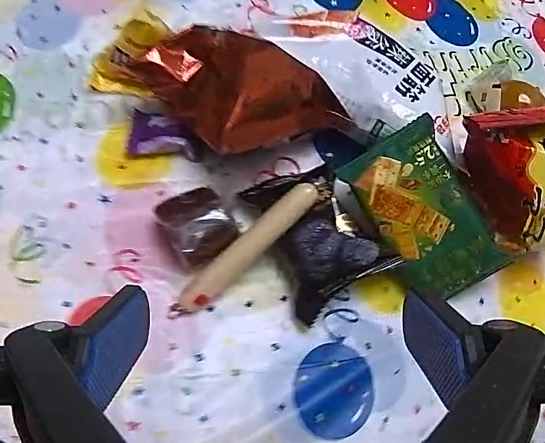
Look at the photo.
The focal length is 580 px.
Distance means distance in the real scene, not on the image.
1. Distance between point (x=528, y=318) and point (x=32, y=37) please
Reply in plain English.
Point (x=528, y=318) and point (x=32, y=37) are 33.1 centimeters apart.
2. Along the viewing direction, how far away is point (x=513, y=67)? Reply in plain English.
The z-distance from the camera to point (x=513, y=67) is 36.8 centimeters.
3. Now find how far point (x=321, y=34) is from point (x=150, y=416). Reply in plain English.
The direct distance between point (x=150, y=416) and point (x=321, y=34) works out to 20.8 centimeters.
